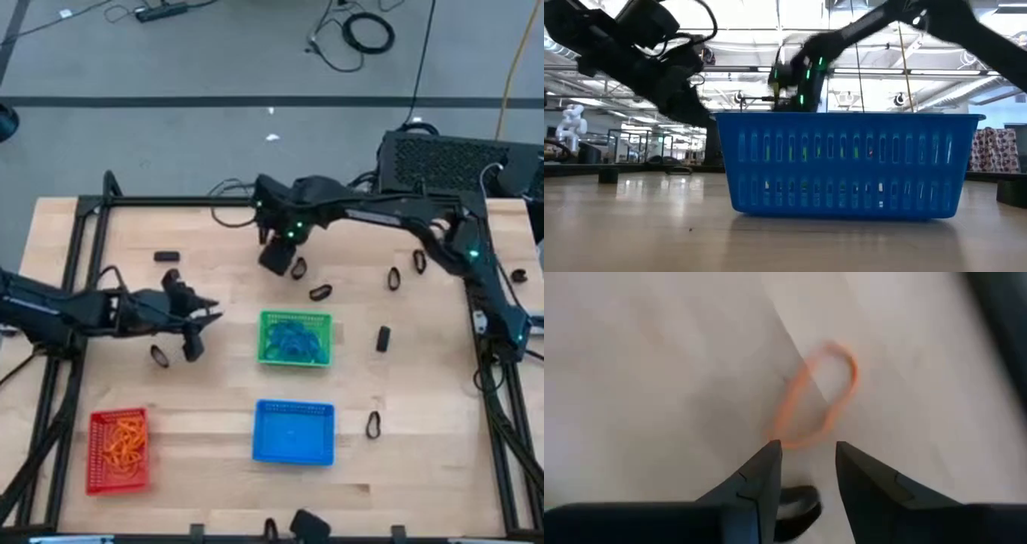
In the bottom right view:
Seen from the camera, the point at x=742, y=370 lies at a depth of 16 centimetres.
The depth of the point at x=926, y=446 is 16 centimetres.
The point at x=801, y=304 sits 15 centimetres from the camera.
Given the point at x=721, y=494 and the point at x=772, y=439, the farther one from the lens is the point at x=772, y=439.
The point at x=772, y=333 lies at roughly 15 centimetres from the camera.
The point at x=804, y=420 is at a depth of 16 centimetres.
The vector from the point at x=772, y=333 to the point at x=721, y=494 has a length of 12 centimetres.
